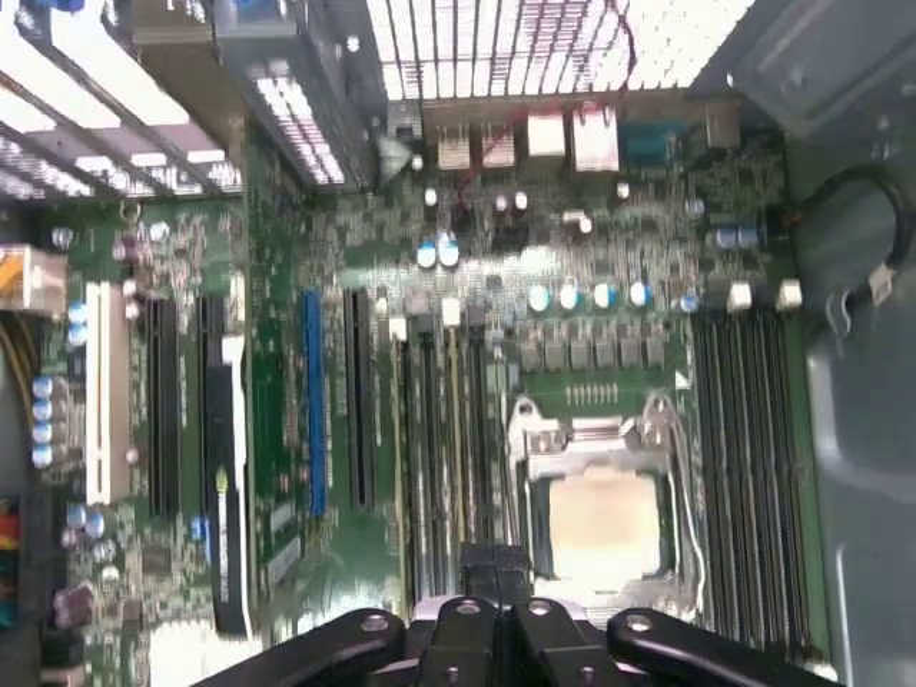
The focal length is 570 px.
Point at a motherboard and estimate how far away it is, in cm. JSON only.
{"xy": [304, 394], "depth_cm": 21.7}
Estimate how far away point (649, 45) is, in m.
0.18
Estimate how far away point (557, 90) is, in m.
0.20
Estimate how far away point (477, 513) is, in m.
0.23
